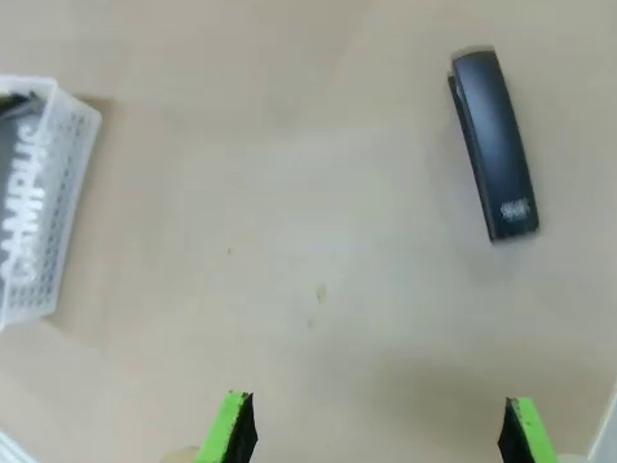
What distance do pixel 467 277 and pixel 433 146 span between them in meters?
0.093

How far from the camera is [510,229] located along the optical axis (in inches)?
10.32

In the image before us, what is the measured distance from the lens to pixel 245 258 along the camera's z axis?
35.0cm

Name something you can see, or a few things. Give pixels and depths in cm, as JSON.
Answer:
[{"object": "table", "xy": [325, 212], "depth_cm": 33.4}, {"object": "stapler", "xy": [494, 145], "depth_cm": 25.8}]

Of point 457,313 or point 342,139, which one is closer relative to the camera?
point 457,313

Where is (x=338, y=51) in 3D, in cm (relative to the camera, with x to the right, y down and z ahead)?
(2.1, -13.8, 34.1)

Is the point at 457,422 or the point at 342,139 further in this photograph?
the point at 342,139

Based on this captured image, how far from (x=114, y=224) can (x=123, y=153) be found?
63 mm

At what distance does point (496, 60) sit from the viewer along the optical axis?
25.2 cm

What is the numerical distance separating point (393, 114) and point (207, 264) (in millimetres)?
180

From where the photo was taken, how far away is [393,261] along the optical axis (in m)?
0.316

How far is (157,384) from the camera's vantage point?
1.207 ft

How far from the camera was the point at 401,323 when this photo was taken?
0.311 m

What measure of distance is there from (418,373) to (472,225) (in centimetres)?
10.7

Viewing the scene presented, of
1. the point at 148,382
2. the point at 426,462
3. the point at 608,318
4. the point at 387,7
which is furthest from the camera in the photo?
the point at 148,382

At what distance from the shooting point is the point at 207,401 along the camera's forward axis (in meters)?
0.352

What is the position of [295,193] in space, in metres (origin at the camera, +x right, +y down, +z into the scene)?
(-0.010, -0.028, 0.342)

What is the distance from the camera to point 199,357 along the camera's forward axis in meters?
0.356
